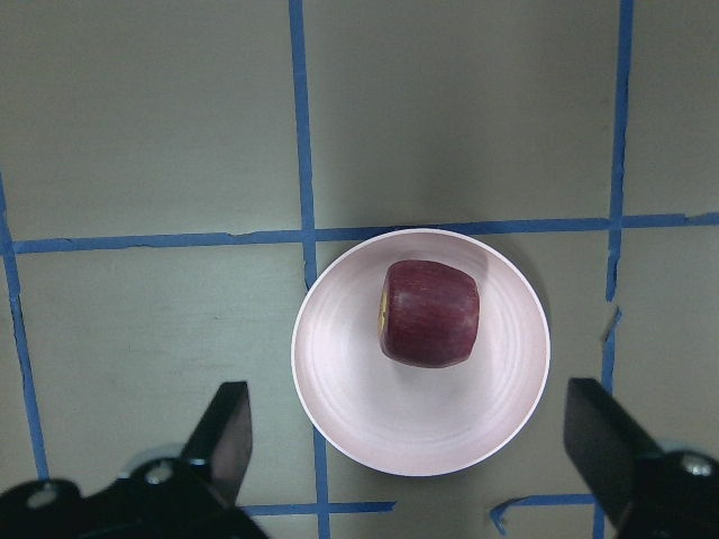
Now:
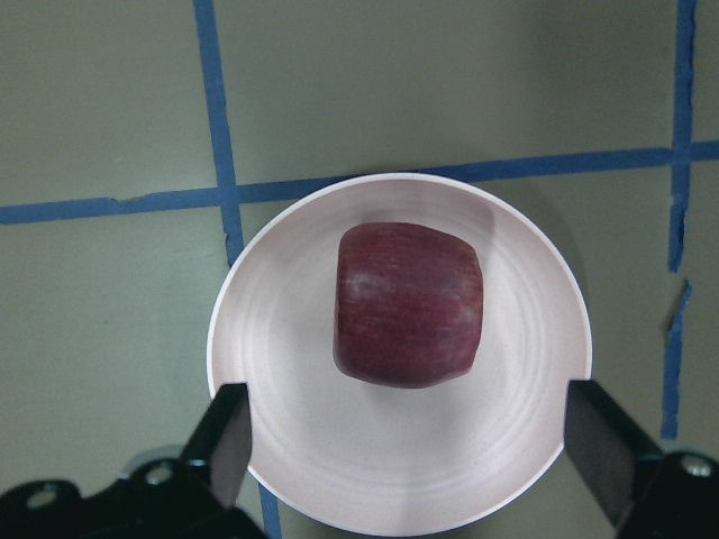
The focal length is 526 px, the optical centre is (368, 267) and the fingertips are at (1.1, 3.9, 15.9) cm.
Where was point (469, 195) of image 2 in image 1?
[471, 245]
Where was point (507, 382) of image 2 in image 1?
[492, 371]
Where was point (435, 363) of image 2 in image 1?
[447, 351]
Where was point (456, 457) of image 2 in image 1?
[455, 424]
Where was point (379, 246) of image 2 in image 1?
[415, 276]
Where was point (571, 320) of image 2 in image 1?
[537, 331]
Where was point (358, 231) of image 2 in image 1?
[402, 266]
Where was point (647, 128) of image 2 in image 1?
[593, 205]
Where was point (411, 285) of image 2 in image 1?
[435, 301]
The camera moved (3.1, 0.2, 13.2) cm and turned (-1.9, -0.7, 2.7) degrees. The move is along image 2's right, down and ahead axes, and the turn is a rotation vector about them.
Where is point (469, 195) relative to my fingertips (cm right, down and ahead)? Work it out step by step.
In image 1: (471, 245)
Lens distortion: small
Corrected for the turn = (471, 245) rotated by (1.9, 0.7, -2.7) degrees = (476, 222)
Shift in y = 222 - 195 = 27 px
Pixels from centre = 222 - 267 = -45 px
Depth = (focal length * move down - pixels from centre * move ahead) / shift = (526 * 0.2 - (-45) * 13.2) / 27 = (105.2 - (-594)) / 27 = 699.2 / 27 = 25.9 cm
Right of the camera = (x - centre x) * depth / focal length = (469 - 368) * 25.9 / 526 = 5.0 cm
Down from the camera = (y - centre y) * depth / focal length = (195 - 267) * 25.9 / 526 = -3.5 cm
From the fingertips = (right, down, depth) - fingertips = (5.0, -3.5, 25.9) - (1.1, 3.9, 15.9) = (3.9, -7.4, 10.0) cm
Between the fingers? no
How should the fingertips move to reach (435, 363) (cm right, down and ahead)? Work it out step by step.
In image 1: (447, 351)
Lens distortion: small
Corrected for the turn = (447, 351) rotated by (1.9, 0.7, -2.7) degrees = (457, 329)
Shift in y = 329 - 363 = -34 px
Pixels from centre = 329 - 267 = 62 px
Depth = (focal length * move down - pixels from centre * move ahead) / shift = (526 * 0.2 - 62 * 13.2) / (-34) = (105.2 - 818.4) / (-34) = -713.2 / (-34) = 21.0 cm
Right of the camera = (x - centre x) * depth / focal length = (435 - 368) * 21.0 / 526 = 2.7 cm
Down from the camera = (y - centre y) * depth / focal length = (363 - 267) * 21.0 / 526 = 3.8 cm
From the fingertips = (right, down, depth) - fingertips = (2.7, 3.8, 21.0) - (1.1, 3.9, 15.9) = (1.6, -0.1, 5.1) cm
Between the fingers? no
